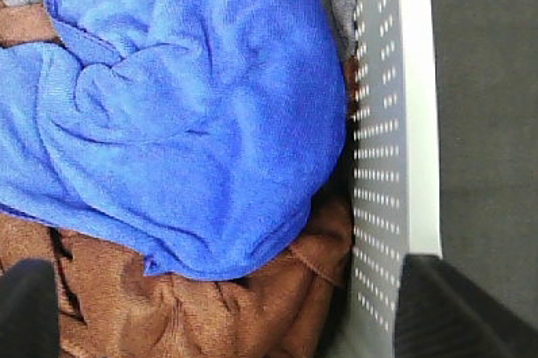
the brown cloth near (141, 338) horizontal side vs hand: left
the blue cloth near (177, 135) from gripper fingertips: 22.1 cm
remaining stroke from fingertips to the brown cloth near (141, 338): 16.8 cm
